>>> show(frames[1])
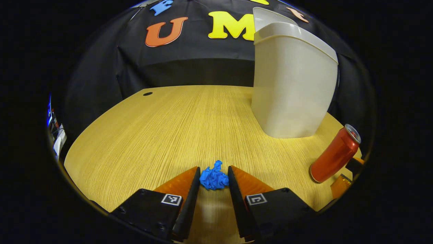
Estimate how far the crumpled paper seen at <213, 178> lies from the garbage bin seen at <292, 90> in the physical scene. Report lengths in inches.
7.8

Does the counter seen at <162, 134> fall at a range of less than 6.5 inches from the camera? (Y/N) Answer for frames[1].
N.

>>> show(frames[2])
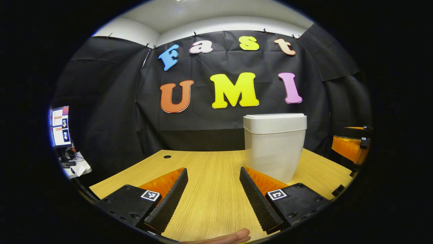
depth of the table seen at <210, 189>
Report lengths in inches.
12.1

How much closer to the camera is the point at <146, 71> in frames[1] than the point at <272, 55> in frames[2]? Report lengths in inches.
5.5

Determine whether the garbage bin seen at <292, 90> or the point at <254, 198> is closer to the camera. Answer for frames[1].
point at <254, 198>

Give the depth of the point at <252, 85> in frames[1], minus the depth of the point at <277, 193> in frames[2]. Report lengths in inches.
20.3

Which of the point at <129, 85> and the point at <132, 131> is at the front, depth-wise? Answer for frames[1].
point at <132, 131>

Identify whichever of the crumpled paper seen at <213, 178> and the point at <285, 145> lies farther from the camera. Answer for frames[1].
point at <285, 145>

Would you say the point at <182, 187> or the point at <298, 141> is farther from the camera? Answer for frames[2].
point at <298, 141>

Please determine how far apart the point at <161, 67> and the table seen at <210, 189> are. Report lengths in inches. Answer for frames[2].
41.5

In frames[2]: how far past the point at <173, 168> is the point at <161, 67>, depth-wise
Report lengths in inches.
11.2

